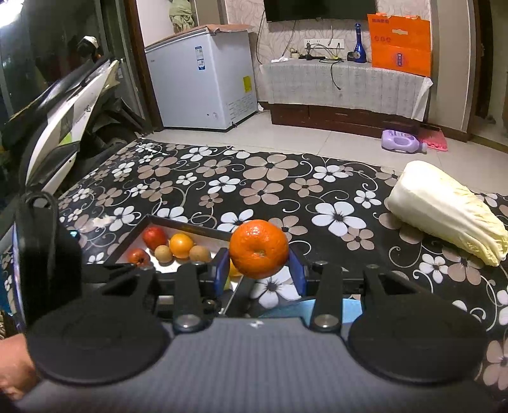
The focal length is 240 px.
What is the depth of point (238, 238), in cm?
14.2
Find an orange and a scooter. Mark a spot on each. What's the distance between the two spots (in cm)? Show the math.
Orange: at (258, 246), depth ≈ 13.7 cm
Scooter: at (76, 124), depth ≈ 84.3 cm
Gap in the image plane ≈ 94.0 cm
Depth gap = 84.3 − 13.7 = 70.6 cm
Distance = √(gap in the image plane² + depth gap²) = √(94.0² + 70.6²) = 117.6 cm
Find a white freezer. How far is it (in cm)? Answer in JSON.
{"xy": [202, 73], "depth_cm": 161.3}
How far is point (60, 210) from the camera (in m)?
0.434
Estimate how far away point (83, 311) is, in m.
0.048
